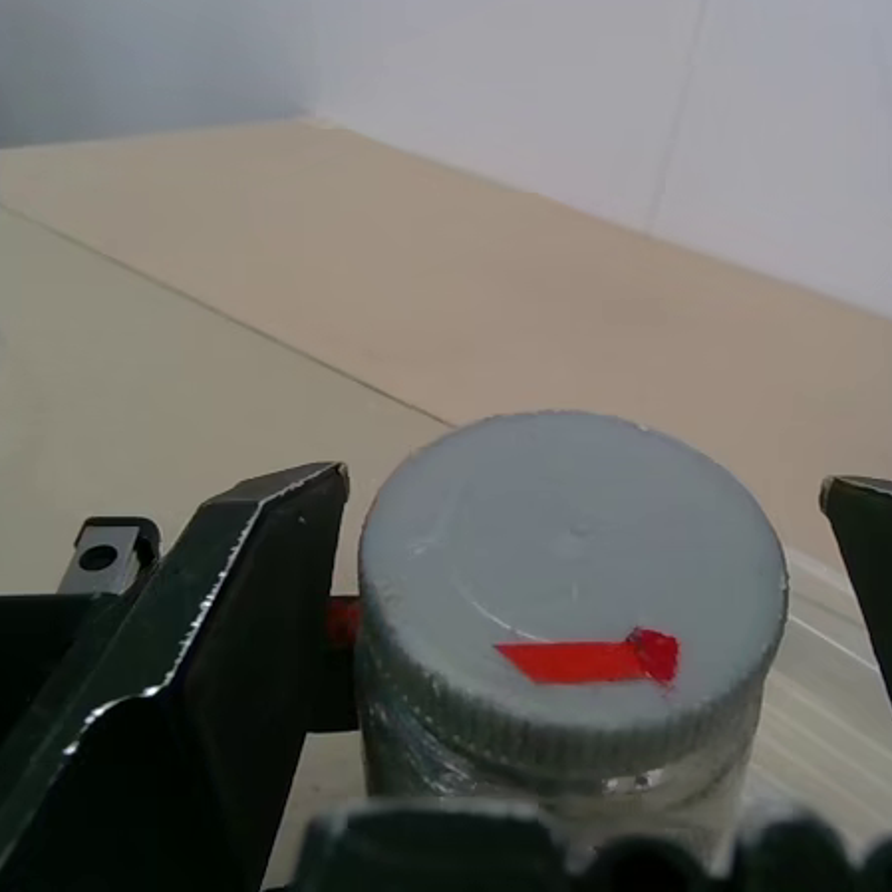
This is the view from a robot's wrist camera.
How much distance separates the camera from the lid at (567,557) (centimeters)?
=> 7.4 centimeters
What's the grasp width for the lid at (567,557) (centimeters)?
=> 4.3 centimeters
